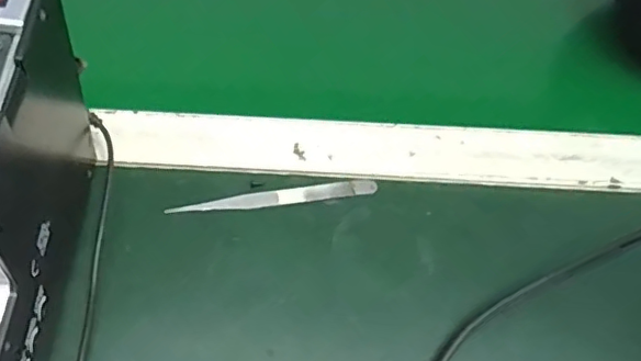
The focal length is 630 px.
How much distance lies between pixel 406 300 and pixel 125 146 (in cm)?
19.3

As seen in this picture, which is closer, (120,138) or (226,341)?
(226,341)

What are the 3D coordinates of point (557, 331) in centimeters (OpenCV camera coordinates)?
(13.2, 8.8, 38.3)

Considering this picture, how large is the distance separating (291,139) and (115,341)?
169 mm

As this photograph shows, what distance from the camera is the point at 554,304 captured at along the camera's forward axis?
39.0 cm

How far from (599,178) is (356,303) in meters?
0.180

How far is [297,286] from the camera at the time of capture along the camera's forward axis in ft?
1.190

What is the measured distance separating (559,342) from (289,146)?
194mm

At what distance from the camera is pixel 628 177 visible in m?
0.438

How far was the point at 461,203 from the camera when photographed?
40.9 cm

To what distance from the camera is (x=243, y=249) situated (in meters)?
0.367

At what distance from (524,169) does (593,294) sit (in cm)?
8.6

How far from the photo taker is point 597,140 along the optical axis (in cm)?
44.9

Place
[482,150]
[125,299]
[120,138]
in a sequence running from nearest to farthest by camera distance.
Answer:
[125,299]
[120,138]
[482,150]

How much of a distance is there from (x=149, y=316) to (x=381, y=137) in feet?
0.617

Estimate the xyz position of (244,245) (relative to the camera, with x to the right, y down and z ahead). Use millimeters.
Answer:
(-45, 38, 369)

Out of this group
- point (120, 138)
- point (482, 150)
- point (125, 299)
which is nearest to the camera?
point (125, 299)

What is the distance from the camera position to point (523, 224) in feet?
1.347

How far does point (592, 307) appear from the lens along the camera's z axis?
1.292 feet

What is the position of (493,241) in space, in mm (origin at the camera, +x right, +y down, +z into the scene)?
(100, 38, 400)

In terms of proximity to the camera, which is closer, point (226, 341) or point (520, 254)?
point (226, 341)

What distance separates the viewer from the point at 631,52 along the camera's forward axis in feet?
1.792

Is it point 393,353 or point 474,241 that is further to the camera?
point 474,241
